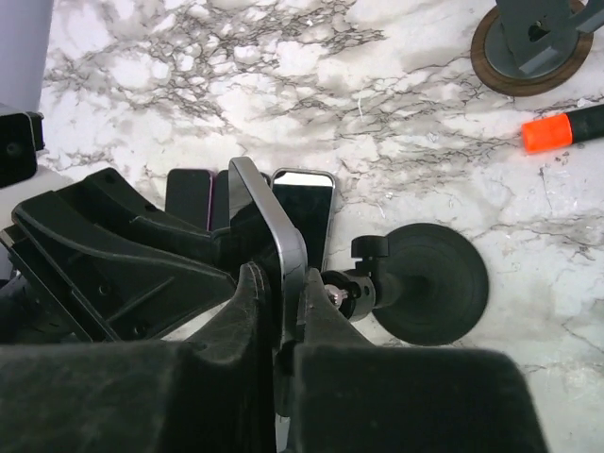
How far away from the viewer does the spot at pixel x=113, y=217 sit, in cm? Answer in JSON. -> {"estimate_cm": 22.6}
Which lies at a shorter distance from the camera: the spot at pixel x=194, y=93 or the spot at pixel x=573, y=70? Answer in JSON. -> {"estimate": "spot at pixel x=573, y=70"}
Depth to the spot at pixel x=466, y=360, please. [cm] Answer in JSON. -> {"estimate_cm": 3.3}
